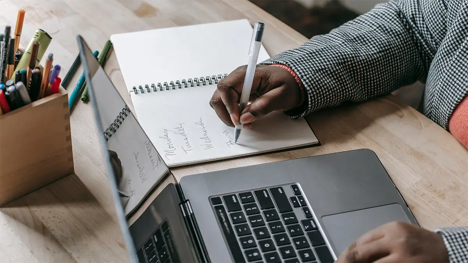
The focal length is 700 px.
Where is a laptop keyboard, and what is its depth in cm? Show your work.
Location: (271, 226)
Edge pixels: (211, 202), (329, 250)
Apparent size = √((329 - 211)² + (250 - 202)²) = 127 px
Actual size ≈ 13.6 cm
Distance from the camera = focal length · actual size / apparent size = 700 · 13.6 / 127 = 75.0 cm
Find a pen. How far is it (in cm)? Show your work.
Location: (250, 72)
Edge pixels: (234, 142), (260, 23)
Apparent size = √((260 - 234)² + (142 - 23)²) = 122 px
Actual size ≈ 14.5 cm
Distance from the camera = focal length · actual size / apparent size = 700 · 14.5 / 122 = 83.2 cm
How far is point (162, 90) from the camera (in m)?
0.900
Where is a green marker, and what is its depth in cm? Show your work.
Location: (101, 63)
Edge pixels: (82, 100), (110, 40)
Apparent size = √((110 - 82)² + (100 - 40)²) = 66 px
Actual size ≈ 8.9 cm
Distance from the camera = focal length · actual size / apparent size = 700 · 8.9 / 66 = 94.4 cm
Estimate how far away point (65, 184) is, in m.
0.783
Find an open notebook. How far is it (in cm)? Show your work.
Location: (191, 91)
Edge pixels: (114, 35), (288, 149)
Apparent size = √((288 - 114)² + (149 - 35)²) = 208 px
Actual size ≈ 26.8 cm
Distance from the camera = focal length · actual size / apparent size = 700 · 26.8 / 208 = 90.2 cm
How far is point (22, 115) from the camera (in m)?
0.711
